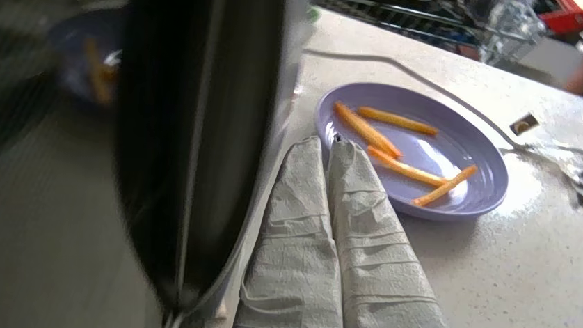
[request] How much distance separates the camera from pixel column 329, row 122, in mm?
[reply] 474
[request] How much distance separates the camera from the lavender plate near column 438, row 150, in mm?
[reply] 498
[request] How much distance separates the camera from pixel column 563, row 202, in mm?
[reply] 488
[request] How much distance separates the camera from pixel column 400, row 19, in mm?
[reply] 1160
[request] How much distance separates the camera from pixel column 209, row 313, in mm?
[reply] 275
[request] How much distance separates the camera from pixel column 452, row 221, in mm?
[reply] 418
